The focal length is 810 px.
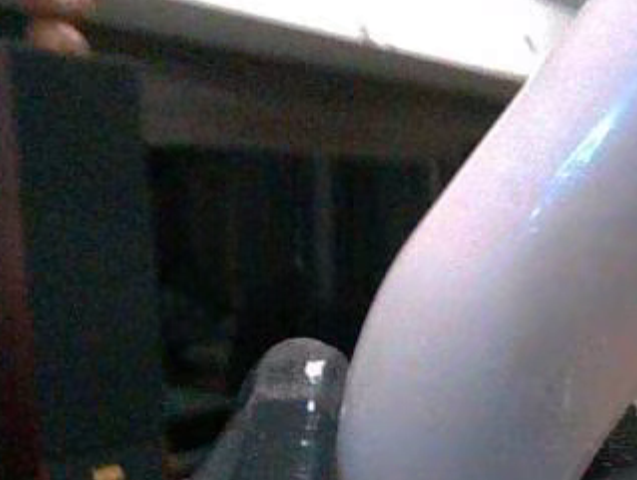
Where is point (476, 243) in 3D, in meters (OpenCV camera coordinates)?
(0.012, 0.000, 0.062)

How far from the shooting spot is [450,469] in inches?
2.41

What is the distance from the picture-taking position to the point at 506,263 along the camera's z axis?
6.0 centimetres

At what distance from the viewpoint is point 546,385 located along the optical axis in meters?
0.060

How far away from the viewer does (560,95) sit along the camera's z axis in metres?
0.062

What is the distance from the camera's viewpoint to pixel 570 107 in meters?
0.061

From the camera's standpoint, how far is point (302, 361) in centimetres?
8.0

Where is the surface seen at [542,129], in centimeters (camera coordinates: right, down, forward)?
(1.7, -0.8, 6.2)

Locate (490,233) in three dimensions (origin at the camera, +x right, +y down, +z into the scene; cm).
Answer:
(1.3, 0.0, 6.1)

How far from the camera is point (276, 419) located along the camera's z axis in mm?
70

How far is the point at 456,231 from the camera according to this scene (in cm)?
6.3

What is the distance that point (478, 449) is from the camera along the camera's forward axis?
0.199 ft
